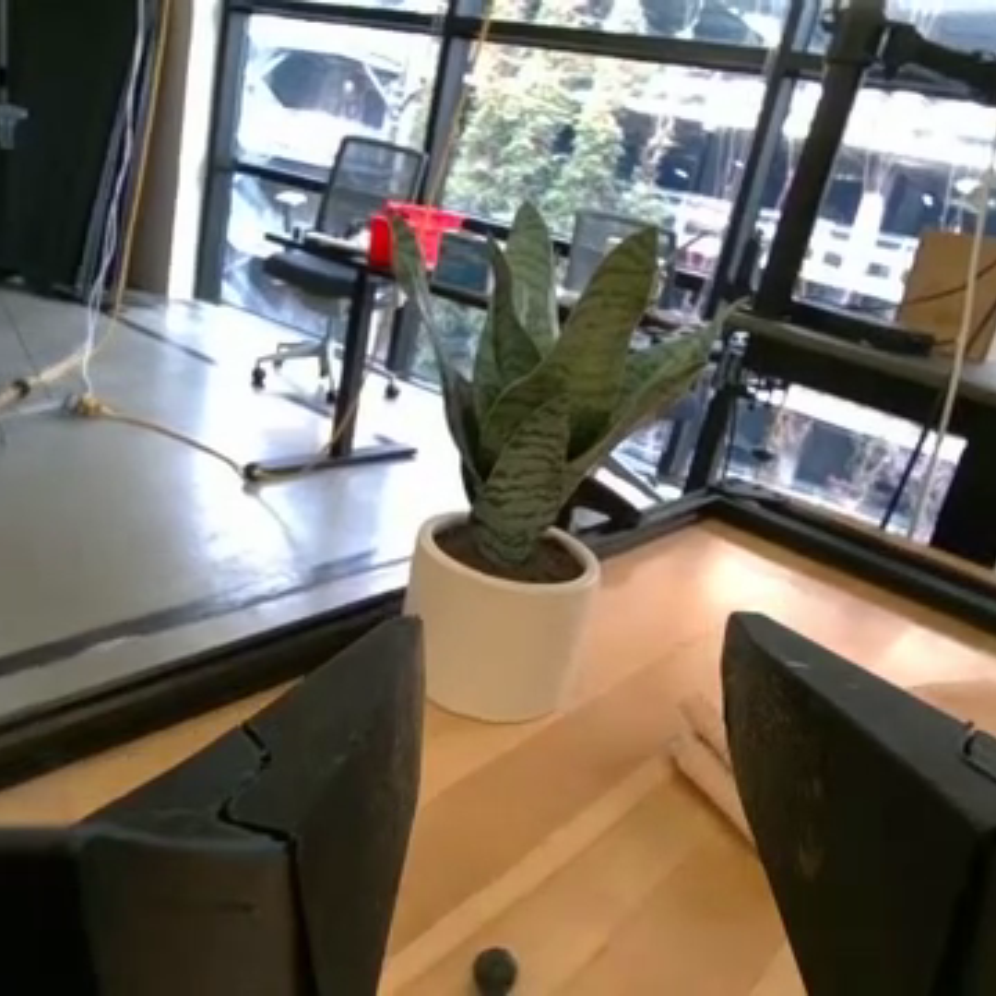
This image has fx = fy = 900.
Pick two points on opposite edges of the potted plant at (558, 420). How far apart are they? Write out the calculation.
Real size ≈ 22.2 cm
Edges: (551, 246), (570, 677)
Size in the image = sqrt((570 - 551)^2 + (677 - 246)^2) = 431 px
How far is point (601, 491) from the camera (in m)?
0.725
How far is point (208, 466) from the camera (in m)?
2.978
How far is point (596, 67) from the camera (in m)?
3.570
